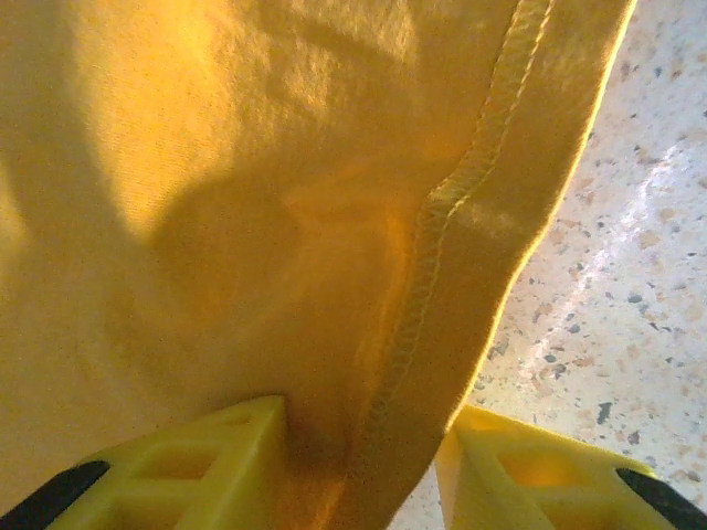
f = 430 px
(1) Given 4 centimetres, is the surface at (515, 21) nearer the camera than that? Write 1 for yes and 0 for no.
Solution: 0
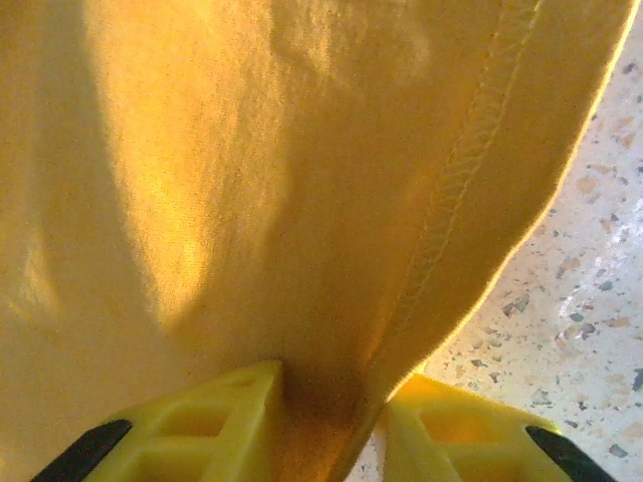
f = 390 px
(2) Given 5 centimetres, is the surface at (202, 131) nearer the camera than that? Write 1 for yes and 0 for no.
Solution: 0
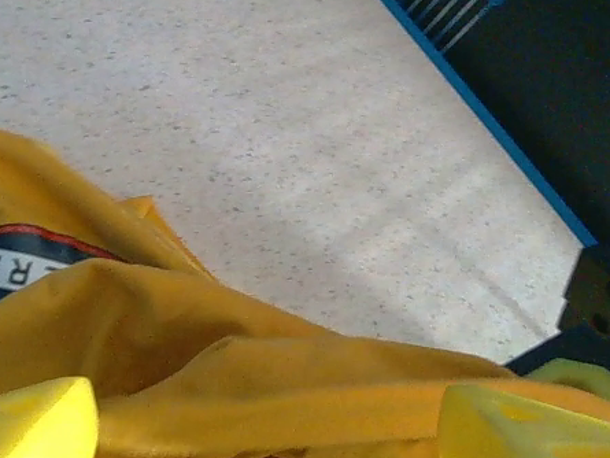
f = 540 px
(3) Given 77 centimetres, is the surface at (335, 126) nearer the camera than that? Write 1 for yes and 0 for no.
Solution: 1
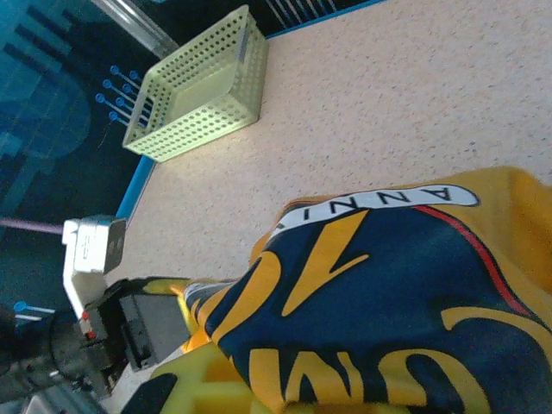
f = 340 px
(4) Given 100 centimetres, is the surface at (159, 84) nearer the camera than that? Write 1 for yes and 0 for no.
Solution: 1
